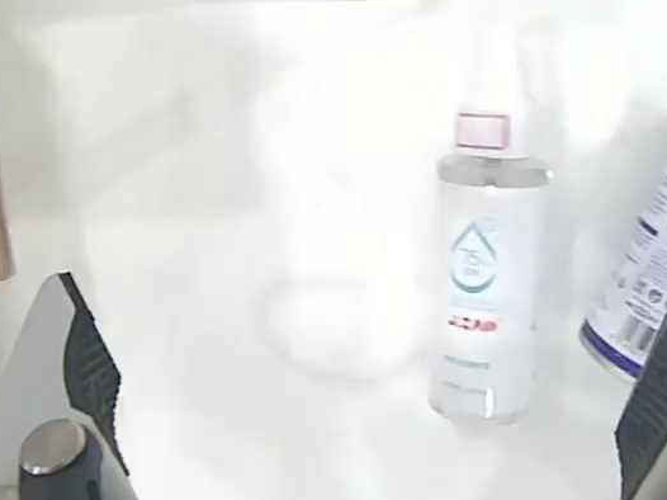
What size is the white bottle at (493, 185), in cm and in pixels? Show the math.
True size: about 14.1 cm
Endpoints: (485, 421), (499, 29)
Size in the image = sqrt((499 - 485)^2 + (421 - 29)^2) = 392 px
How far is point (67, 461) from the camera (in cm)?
7.8
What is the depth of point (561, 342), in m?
0.244
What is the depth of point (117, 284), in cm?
31.8
